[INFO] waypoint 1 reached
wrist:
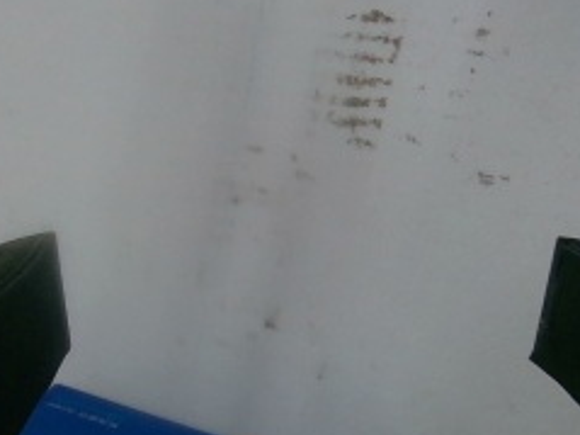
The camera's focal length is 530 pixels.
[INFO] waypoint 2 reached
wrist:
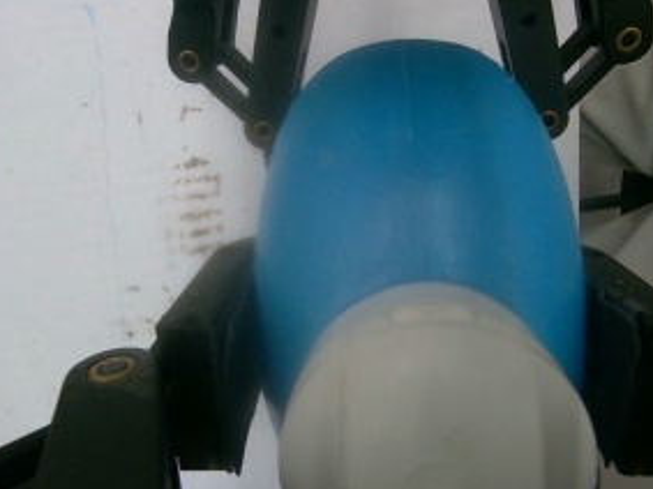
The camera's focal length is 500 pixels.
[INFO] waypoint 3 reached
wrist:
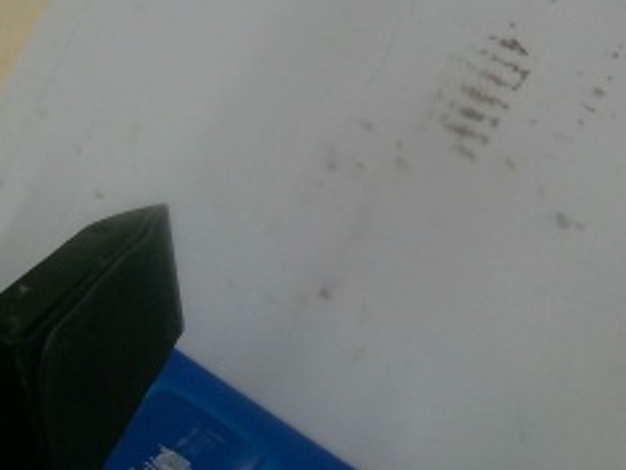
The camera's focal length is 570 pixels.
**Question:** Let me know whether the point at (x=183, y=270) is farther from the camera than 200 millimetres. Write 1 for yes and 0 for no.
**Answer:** 1

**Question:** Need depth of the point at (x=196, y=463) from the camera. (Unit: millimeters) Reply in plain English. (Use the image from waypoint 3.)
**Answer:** Around 275 millimetres.

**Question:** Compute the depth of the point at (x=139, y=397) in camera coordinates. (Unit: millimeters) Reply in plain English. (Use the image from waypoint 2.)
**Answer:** It's about 67 millimetres away.

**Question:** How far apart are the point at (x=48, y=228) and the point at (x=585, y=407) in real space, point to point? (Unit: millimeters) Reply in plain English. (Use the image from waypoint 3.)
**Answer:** It comes to 345 millimetres.

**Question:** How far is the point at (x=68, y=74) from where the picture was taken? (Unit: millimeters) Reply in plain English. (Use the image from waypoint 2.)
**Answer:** That's 341 millimetres.

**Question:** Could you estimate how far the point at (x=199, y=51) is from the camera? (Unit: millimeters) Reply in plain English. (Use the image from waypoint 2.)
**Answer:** Roughly 120 millimetres from the viewpoint.

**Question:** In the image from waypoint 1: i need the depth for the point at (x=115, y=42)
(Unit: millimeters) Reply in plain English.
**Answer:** I'd say 308 millimetres.

